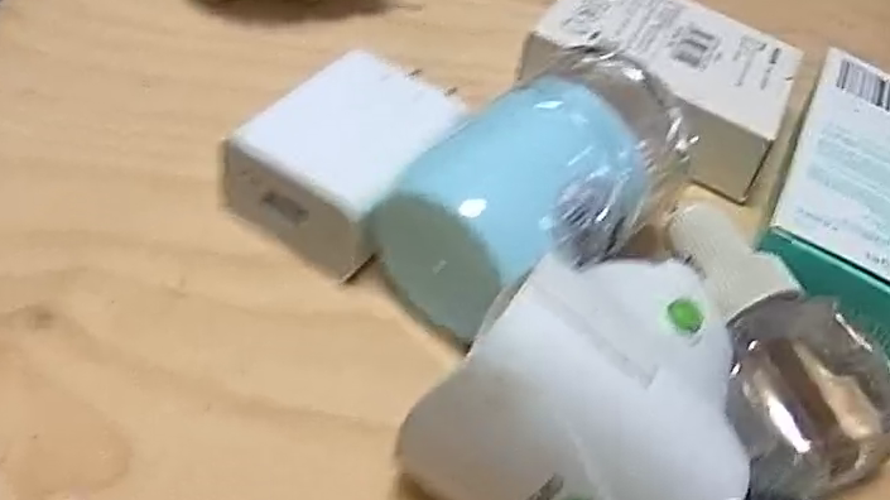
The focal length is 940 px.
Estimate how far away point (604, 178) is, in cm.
18.3
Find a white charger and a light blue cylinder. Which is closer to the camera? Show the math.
White charger: at (331, 168), depth ≈ 19.5 cm
Light blue cylinder: at (515, 206), depth ≈ 17.5 cm
Compare the depths: 17.5 < 19.5
Closer: light blue cylinder
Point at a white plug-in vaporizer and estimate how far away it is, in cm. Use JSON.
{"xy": [576, 432], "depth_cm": 14.1}
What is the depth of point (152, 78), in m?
0.246
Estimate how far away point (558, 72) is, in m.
0.199
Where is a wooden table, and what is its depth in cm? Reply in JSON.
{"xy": [111, 346], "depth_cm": 18.9}
